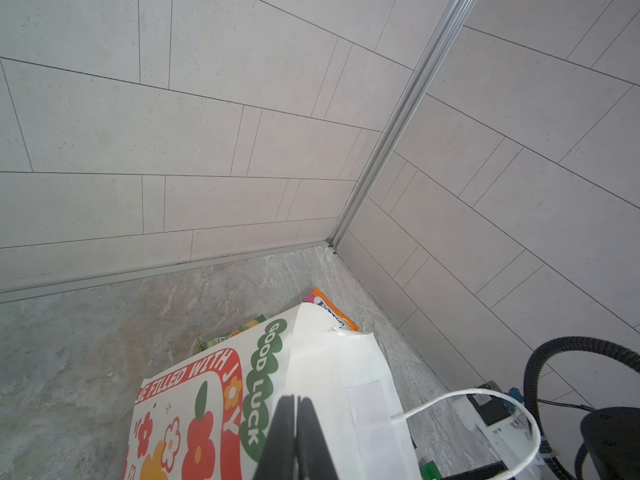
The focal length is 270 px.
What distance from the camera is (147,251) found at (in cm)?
52.0

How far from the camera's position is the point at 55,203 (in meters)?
0.371

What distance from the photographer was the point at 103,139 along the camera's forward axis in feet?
1.201

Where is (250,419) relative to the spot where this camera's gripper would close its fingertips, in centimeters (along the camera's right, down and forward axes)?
(-1.9, 1.7, 2.0)

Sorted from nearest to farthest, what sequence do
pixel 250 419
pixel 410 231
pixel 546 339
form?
pixel 250 419 → pixel 546 339 → pixel 410 231

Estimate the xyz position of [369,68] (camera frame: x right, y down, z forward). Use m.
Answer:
(0.095, -0.322, 0.578)

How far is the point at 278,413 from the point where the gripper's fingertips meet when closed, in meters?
0.019

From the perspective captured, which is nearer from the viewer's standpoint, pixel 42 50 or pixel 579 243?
pixel 42 50

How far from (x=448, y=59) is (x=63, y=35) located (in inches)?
26.61

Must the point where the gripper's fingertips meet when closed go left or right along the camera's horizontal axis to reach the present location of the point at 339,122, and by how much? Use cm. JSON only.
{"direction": "right", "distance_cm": 5.0}

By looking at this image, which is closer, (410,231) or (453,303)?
(453,303)

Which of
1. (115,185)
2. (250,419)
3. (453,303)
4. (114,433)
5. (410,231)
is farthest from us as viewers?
(410,231)

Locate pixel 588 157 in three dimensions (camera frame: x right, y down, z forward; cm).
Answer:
(43.6, -12.4, 50.3)

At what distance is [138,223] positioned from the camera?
0.473 meters

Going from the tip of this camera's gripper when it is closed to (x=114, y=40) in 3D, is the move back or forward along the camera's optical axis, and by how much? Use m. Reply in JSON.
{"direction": "forward", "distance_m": 0.227}

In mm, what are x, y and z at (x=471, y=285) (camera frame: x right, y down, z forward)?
(333, 100, 637)

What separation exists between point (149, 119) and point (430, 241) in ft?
2.077

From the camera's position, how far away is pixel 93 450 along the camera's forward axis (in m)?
0.297

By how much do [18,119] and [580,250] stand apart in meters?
0.861

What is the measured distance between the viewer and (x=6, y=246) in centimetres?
36.2

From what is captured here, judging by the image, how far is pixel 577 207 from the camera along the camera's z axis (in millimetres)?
515

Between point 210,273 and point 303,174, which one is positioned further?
point 303,174

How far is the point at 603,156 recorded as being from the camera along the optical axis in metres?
0.491

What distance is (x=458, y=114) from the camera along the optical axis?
0.630m

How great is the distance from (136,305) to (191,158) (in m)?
0.270

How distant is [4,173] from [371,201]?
743 millimetres

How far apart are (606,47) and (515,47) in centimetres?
12.3
